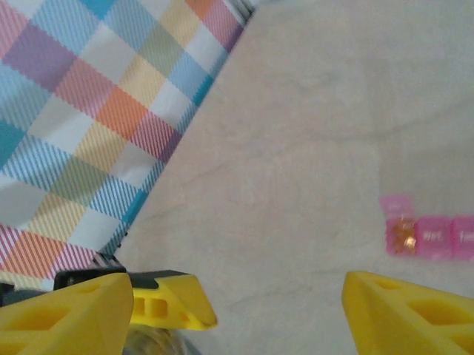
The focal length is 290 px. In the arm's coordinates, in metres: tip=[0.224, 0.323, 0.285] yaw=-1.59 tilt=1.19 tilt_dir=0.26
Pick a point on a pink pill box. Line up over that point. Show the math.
Pink pill box: pixel (433, 237)
Where the gripper would land: below the picture
Offset right in the picture ≈ 0.065 m
Offset up in the picture ≈ 0.093 m
Picture right, in the arm's axes = (cos(yaw), sin(yaw)) = (cos(-1.59), sin(-1.59)) = (-0.019, -1.000)
Picture up, in the arm's axes = (-sin(yaw), cos(yaw)) = (1.000, -0.019)
Move = offset right · picture right + offset up · picture up = 0.065 · (-0.019, -1.000) + 0.093 · (1.000, -0.019) = (0.092, -0.067) m
New position = tip + move = (0.224, 0.323) + (0.092, -0.067) = (0.316, 0.256) m
Length of the move = √(0.092² + (-0.067)²) = 0.114 m
Lined up before moving (within 0.02 m)? 0.114 ≥ 0.02, so no
